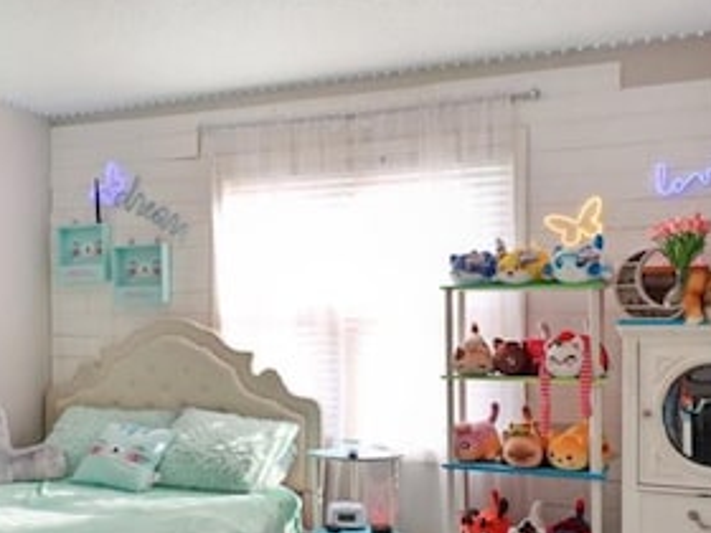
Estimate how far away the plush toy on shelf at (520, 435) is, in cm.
329.5
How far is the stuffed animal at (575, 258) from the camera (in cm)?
316.2
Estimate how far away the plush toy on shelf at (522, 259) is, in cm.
328.3
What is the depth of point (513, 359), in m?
3.334
